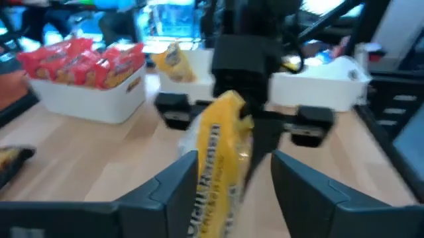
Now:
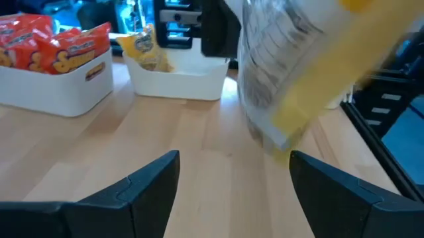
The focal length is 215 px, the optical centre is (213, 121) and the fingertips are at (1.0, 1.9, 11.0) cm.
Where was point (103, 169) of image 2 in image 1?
[146, 168]
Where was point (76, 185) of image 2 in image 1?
[126, 181]
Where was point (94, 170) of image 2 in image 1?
[139, 169]
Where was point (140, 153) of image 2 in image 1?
[174, 153]
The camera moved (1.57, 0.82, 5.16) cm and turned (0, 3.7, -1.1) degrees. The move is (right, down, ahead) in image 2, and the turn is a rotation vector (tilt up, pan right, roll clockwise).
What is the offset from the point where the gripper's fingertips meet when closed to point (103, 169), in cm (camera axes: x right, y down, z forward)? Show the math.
In image 1: (146, 168)
Lens distortion: small
With the camera's turn undone = (146, 168) rotated by (0, -3.7, 1.1) degrees = (130, 168)
Parallax in x = 130 - 103 = 27 px
Pixels from centre = 130 - 213 = -83 px
Depth = (focal length * move right - pixels from centre * move ahead) / parallax = (215 * 1.57 - (-83) * 5.16) / 27 = (337.55 - (-428.28)) / 27 = 765.83 / 27 = 28.4 cm
Right of the camera ~ -14.7 cm
Down from the camera ~ 6.4 cm
Offset = (right, down, depth) - fingertips = (-14.7, 6.4, 28.4) - (1.0, 1.9, 11.0) = (-15.7, 4.5, 17.4) cm
If I closed now, would that point be between the fingertips? no
